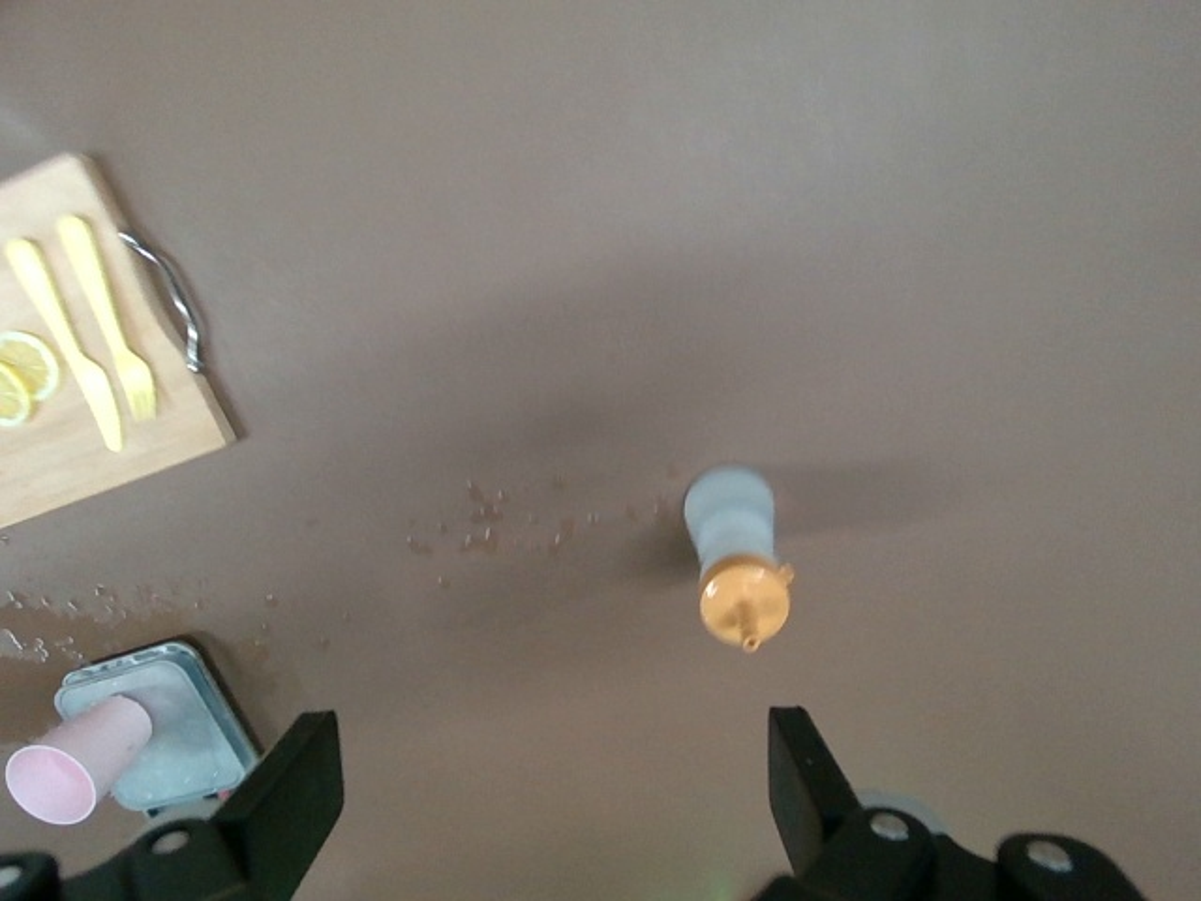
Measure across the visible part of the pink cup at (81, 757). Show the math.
Physical size ≈ 6.9 cm
Edge pixels: (60, 724), (105, 795)
Apparent size = √((105 - 60)² + (795 - 724)²) = 84 px
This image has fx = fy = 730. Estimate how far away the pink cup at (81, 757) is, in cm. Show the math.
Distance from the camera = focal length × physical size / apparent size = 730 × 6.9 / 84 = 60.0 cm
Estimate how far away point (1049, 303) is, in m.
0.515
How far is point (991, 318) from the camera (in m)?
0.522
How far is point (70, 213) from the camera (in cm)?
54.4
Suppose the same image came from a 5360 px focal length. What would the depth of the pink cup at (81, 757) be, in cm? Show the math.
Distance from the camera = focal length × physical size / apparent size = 5360 × 6.9 / 84 = 440.3 cm
